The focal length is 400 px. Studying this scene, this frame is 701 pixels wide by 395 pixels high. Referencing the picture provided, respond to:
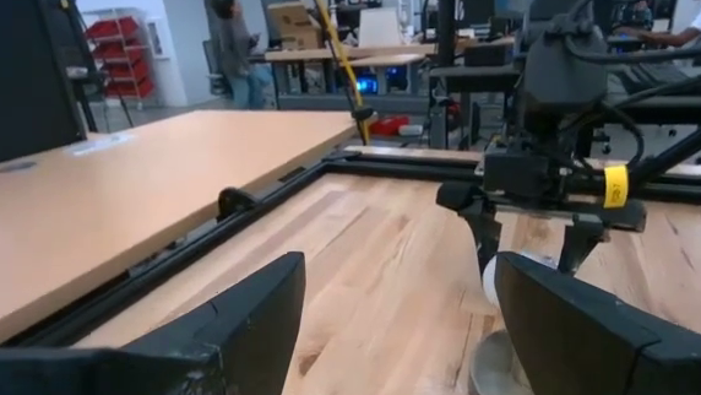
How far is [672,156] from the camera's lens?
1.728 ft

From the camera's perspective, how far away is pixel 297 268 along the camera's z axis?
0.09 meters

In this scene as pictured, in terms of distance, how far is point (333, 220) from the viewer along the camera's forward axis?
59.7cm

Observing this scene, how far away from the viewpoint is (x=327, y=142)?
0.99 m

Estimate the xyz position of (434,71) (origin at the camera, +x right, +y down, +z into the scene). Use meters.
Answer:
(0.252, -0.375, 1.182)

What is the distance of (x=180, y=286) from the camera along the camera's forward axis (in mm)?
471

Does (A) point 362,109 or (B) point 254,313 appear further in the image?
(A) point 362,109

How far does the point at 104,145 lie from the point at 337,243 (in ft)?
3.05

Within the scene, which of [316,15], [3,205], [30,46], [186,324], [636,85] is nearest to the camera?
[186,324]

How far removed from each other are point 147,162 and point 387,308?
0.76 m

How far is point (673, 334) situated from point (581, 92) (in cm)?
26.2

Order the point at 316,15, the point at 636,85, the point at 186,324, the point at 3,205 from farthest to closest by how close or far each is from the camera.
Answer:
the point at 316,15, the point at 636,85, the point at 3,205, the point at 186,324

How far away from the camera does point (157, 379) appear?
0.04m

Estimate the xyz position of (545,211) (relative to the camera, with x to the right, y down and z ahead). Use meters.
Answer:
(0.171, 0.012, 0.338)

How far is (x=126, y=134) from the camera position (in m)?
1.26

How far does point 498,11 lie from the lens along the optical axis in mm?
1016

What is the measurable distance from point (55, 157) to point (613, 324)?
1293 mm

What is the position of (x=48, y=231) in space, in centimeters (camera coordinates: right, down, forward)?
(-45.7, 5.1, 61.6)

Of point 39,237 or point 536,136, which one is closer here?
point 536,136

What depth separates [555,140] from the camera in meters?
0.32

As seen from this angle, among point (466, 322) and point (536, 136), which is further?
point (466, 322)

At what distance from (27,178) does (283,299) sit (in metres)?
1.08

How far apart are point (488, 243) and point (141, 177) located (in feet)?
2.39
